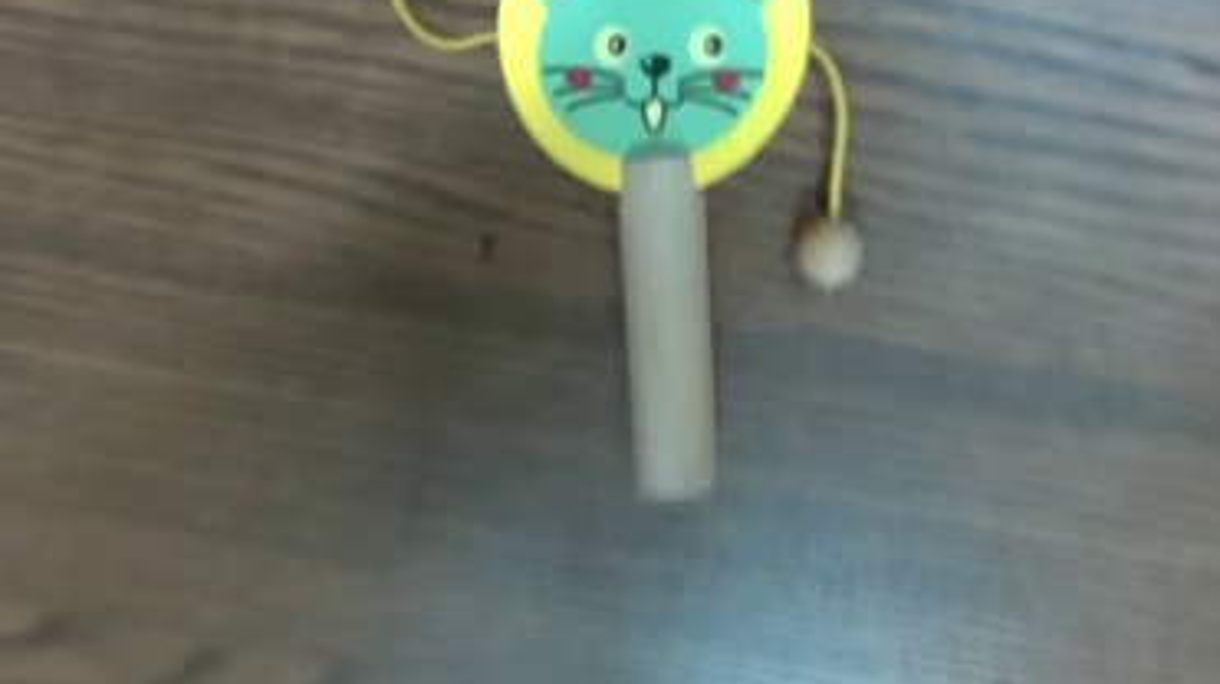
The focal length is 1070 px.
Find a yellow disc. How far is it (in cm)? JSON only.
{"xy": [652, 18], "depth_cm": 16.8}
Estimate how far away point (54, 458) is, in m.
0.229
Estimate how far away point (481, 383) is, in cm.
20.8
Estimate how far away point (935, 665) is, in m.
0.219
